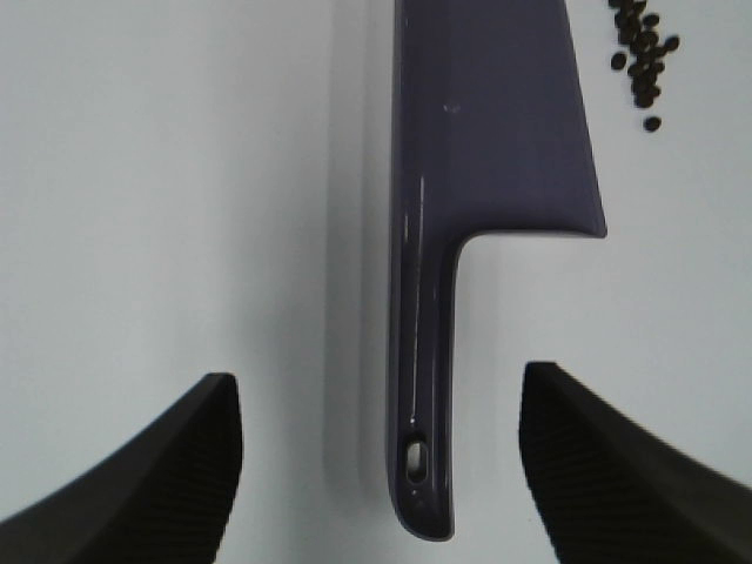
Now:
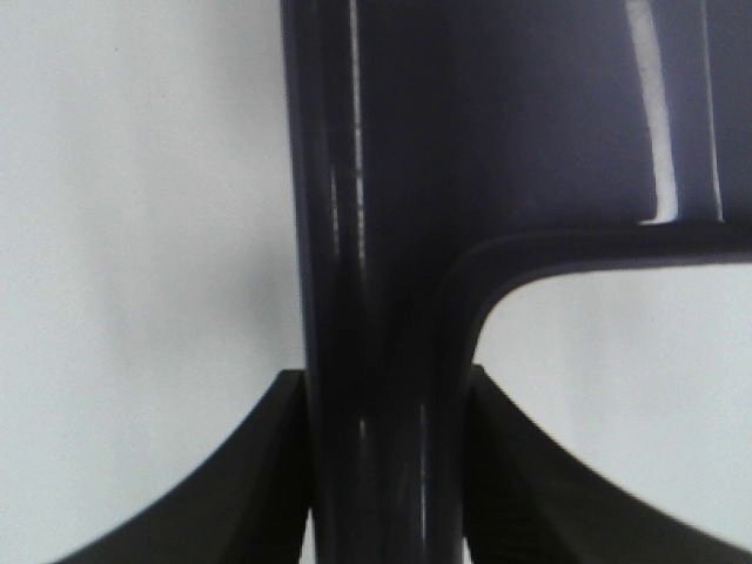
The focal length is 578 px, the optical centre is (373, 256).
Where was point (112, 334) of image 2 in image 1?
[252, 295]
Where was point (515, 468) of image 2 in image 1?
on the gripper
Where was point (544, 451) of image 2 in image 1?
on the gripper
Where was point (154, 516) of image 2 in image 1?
on the gripper
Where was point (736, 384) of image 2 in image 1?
[636, 361]
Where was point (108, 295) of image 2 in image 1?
[253, 270]
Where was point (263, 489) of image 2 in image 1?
on the gripper
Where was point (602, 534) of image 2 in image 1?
on the gripper
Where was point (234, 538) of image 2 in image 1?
on the gripper
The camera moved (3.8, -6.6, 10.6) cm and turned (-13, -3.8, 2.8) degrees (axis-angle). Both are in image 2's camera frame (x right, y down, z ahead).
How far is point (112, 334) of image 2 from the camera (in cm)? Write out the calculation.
In image 1: (252, 295)
Lens distortion: small
Without the rotation = (252, 295) rotated by (13, 3.8, -2.8) degrees = (290, 168)
Parallax in x = 290 - 112 = 178 px
Pixels from centre = 290 - 373 = -83 px
Depth = (focal length * move right - pixels from centre * move ahead) / parallax = (578 * 3.8 - (-83) * 10.6) / 178 = (2196.4 - (-879.8)) / 178 = 3076.2 / 178 = 17.3 cm
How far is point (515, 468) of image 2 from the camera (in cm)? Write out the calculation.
In image 1: it moves with the camera, so can't triangulate
Estimated depth ~ 8.1 cm
